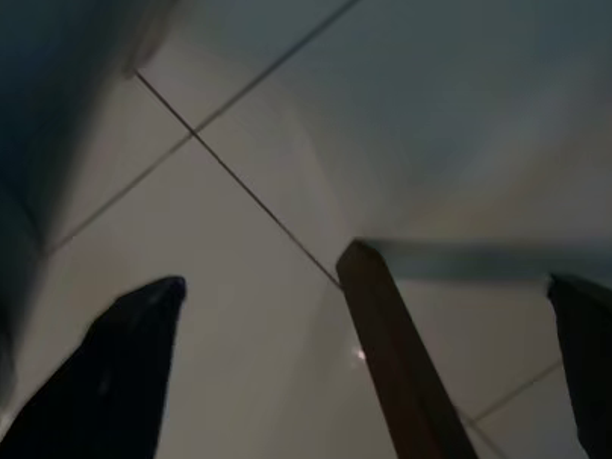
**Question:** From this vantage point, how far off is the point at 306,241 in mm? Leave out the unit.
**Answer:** 632

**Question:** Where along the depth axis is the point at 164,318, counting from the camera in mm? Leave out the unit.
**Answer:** 101

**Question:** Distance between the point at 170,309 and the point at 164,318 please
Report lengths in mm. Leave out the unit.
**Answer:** 5

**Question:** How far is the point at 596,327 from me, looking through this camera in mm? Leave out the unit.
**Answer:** 95

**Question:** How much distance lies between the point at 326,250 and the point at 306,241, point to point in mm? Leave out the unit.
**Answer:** 24

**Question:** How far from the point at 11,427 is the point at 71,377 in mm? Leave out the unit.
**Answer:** 9

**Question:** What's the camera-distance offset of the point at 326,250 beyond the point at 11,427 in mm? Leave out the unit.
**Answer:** 568

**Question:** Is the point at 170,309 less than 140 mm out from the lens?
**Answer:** yes

